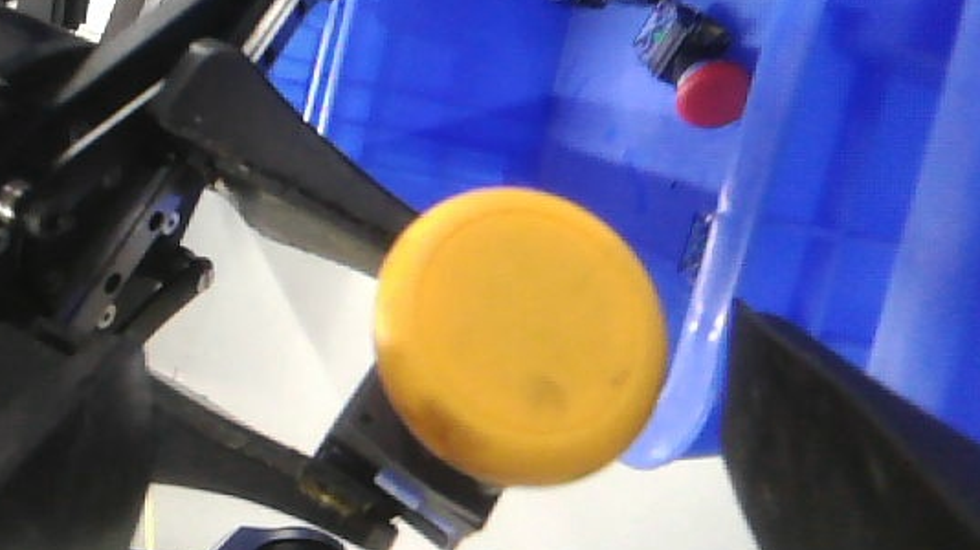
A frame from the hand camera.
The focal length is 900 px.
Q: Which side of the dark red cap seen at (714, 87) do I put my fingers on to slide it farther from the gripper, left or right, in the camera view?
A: Left.
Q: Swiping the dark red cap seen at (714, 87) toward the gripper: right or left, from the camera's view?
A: Left.
